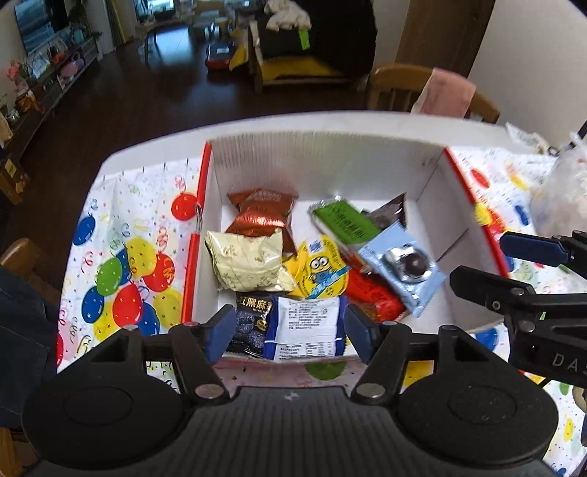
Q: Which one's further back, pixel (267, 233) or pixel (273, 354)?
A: pixel (267, 233)
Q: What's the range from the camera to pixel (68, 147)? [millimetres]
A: 1528mm
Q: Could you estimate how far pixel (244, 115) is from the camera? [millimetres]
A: 1653mm
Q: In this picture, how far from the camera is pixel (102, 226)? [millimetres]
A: 328mm
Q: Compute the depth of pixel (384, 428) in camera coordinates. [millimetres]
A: 46mm
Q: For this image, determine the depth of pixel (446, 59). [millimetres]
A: 1735mm
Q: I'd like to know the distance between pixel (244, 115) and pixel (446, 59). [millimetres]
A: 1869mm
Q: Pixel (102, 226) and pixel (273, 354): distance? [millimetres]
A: 299mm
